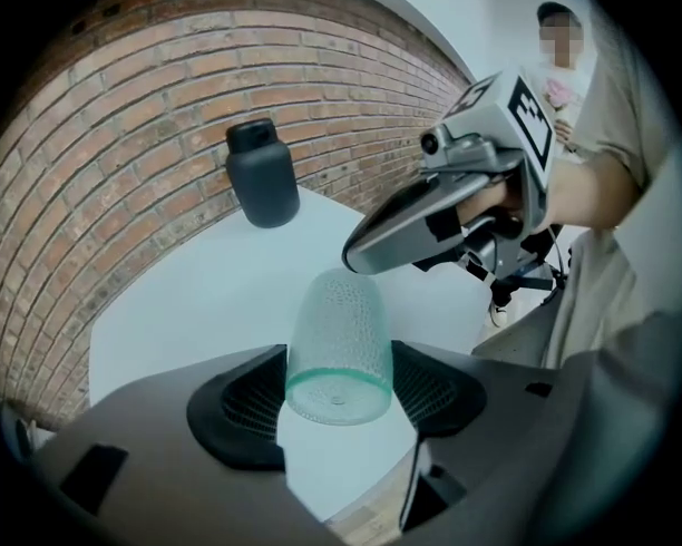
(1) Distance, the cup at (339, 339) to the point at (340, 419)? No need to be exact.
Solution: It's about 53 mm.
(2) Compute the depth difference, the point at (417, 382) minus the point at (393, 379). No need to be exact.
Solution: Close to -20 mm.
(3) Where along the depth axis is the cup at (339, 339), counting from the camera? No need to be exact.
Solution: I'd estimate 79 mm.
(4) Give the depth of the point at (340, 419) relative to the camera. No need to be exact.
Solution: I'd say 80 mm.
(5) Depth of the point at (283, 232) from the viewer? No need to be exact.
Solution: Approximately 346 mm.
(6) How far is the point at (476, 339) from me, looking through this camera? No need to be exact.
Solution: Approximately 196 mm.
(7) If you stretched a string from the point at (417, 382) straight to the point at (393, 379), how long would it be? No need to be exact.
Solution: ~23 mm
